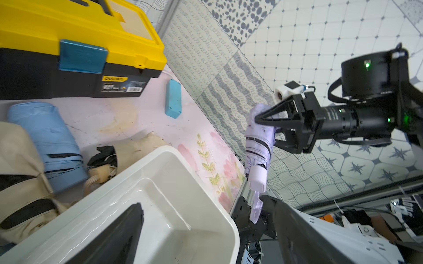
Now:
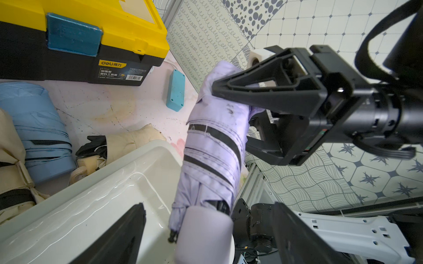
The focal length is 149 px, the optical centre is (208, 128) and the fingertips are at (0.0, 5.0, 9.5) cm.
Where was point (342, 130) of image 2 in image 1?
[323, 133]
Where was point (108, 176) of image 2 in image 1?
[120, 183]
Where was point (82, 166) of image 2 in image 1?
[95, 175]
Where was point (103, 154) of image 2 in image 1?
[113, 162]
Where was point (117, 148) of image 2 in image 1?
[125, 156]
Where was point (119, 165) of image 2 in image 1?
[131, 172]
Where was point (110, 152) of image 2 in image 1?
[120, 160]
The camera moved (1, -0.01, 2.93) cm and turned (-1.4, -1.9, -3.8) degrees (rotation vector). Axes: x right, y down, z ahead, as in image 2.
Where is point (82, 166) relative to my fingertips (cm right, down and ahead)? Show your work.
Match in image 1: (95, 175)
Lens distortion: small
Without the rotation = (95, 175) rotated by (1.4, 1.9, 3.8) degrees = (101, 163)
Parallax in x = 101 - 82 = 19 px
Pixels from centre = 101 - 208 = -107 px
Depth = (focal length × move right - pixels from centre × move ahead) / parallax = (149 × 1 - (-107) × 2.93) / 19 = (149 - (-313.51)) / 19 = 462.51 / 19 = 24.3 cm
Right of the camera ≈ -20.6 cm
Down from the camera ≈ 5.9 cm
From the fingertips = (right, down, depth) - fingertips = (-20.6, 5.9, 24.3) - (0.0, 5.0, 9.5) = (-20.6, 0.9, 14.8) cm
Between the fingers? no
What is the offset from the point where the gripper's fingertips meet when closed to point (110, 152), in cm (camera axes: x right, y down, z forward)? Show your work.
Match in image 1: (120, 160)
Lens distortion: small
Without the rotation = (120, 160) rotated by (1.4, 1.9, 3.8) degrees = (125, 150)
Parallax in x = 125 - 110 = 15 px
Pixels from centre = 125 - 208 = -83 px
Depth = (focal length × move right - pixels from centre × move ahead) / parallax = (149 × 1 - (-83) × 2.93) / 15 = (149 - (-243.19)) / 15 = 392.19 / 15 = 26.1 cm
Right of the camera ≈ -17.1 cm
Down from the camera ≈ 3.9 cm
From the fingertips = (right, down, depth) - fingertips = (-17.1, 3.9, 26.1) - (0.0, 5.0, 9.5) = (-17.1, -1.1, 16.6) cm
Between the fingers? no
